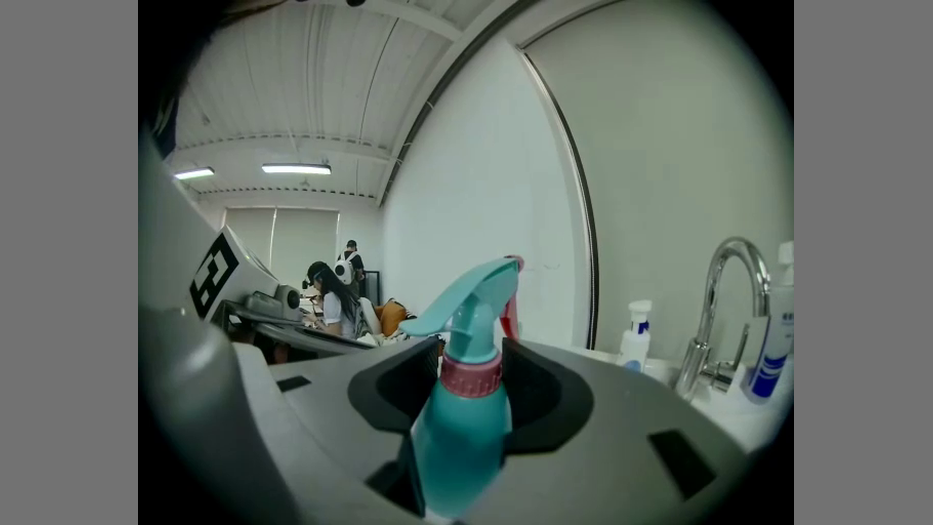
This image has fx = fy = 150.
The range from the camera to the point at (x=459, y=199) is 72.3 centimeters.
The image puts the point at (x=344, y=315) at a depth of 94.8 centimeters.
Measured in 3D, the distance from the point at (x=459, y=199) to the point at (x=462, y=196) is 2.7 centimeters.
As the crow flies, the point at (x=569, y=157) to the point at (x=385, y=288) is 300.5 centimeters.
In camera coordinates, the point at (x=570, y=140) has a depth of 44.9 centimeters.
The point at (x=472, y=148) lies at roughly 64.7 centimeters from the camera.
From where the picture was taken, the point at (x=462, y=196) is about 70.1 centimeters away.
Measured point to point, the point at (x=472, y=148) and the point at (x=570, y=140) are 43.2 centimeters apart.
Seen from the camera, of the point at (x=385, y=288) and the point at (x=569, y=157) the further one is the point at (x=385, y=288).
